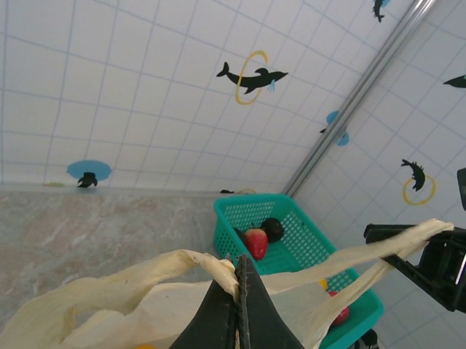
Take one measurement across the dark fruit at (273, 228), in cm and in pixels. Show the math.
True span ≈ 6.0 cm
Endpoints: (267, 218), (279, 239)
Span in the image = √((279 - 267)² + (239 - 218)²) = 24 px
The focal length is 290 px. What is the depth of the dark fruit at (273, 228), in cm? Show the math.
Depth = focal length · true span / span in the image = 290 · 6.0 / 24 = 72.5 cm
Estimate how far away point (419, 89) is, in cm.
69.8
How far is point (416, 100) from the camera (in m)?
0.699
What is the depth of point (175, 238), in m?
0.627
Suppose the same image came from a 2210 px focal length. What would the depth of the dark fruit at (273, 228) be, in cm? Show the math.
Depth = focal length · true span / span in the image = 2210 · 6.0 / 24 = 552.5 cm
